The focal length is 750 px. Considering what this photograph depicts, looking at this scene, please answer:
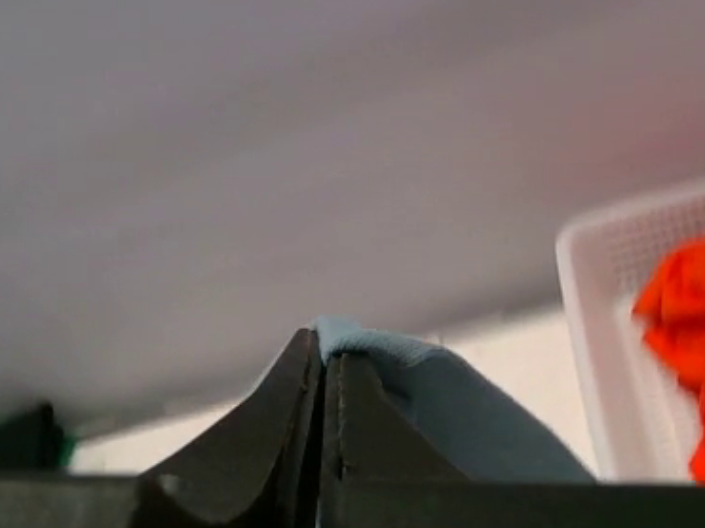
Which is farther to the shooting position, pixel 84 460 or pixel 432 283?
pixel 84 460

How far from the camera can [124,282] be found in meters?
0.826

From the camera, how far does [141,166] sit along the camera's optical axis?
0.715 meters

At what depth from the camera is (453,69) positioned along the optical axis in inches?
25.30

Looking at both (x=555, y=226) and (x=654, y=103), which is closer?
(x=654, y=103)

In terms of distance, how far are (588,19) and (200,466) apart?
0.612 meters

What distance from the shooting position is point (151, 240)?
0.783 m

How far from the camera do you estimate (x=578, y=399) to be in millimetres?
734

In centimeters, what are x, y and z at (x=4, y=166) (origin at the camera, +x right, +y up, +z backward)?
(-33.4, 9.4, -71.5)

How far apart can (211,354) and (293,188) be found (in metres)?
0.283

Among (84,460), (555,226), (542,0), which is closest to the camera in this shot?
(542,0)

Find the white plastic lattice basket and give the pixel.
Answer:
[609, 369]

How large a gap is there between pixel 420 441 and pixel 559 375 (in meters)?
0.708

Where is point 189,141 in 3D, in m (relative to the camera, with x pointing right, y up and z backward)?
(-0.152, 0.114, -0.695)

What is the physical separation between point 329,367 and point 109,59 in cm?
58.5

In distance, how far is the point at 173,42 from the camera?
0.624 meters

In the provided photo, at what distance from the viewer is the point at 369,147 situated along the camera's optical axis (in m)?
0.699

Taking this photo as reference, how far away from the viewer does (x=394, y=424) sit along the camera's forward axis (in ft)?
0.314
